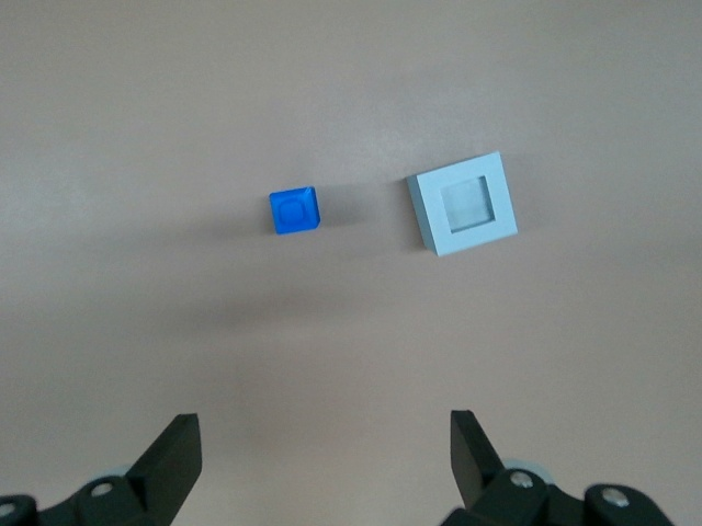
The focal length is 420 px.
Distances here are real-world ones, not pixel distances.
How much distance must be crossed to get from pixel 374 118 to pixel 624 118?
0.305m

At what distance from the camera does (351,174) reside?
51.5cm

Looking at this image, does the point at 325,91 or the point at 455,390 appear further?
the point at 455,390

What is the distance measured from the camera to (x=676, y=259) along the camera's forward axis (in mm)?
541

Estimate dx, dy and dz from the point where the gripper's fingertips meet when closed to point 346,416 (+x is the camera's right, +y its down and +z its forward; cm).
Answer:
(-0.4, 15.3, 41.1)

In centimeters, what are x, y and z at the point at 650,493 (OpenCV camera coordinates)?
(41.8, 32.6, 59.3)

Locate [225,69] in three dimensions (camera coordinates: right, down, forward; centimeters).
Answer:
(-15.3, -22.8, 49.2)

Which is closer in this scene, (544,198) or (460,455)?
(460,455)

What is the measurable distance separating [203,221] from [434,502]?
49.5 centimetres

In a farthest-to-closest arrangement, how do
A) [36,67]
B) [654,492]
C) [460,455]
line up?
1. [654,492]
2. [36,67]
3. [460,455]

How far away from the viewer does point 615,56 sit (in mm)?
498

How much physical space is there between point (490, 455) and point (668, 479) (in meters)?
0.681

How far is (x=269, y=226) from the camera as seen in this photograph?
0.524 m

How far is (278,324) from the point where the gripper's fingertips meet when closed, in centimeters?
40.1

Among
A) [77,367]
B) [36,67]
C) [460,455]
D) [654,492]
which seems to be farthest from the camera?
[654,492]

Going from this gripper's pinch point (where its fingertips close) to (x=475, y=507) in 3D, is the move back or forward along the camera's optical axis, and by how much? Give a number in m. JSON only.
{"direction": "back", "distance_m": 0.066}

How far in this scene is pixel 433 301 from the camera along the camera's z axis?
0.544 m

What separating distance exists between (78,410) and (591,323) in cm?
68.8

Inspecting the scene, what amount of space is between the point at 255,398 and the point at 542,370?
0.384 m

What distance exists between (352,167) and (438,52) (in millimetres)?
167

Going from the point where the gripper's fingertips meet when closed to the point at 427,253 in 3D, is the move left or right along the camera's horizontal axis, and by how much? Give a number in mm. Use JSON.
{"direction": "right", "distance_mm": 99}

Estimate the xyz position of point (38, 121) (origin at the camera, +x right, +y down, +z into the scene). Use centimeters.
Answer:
(-37.5, -16.9, 49.5)

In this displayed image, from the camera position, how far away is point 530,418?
1.877ft

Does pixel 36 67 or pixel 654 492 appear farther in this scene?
pixel 654 492

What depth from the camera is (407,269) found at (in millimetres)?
536

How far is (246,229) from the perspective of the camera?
20.65 inches

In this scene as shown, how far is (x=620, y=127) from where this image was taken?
51.2 centimetres
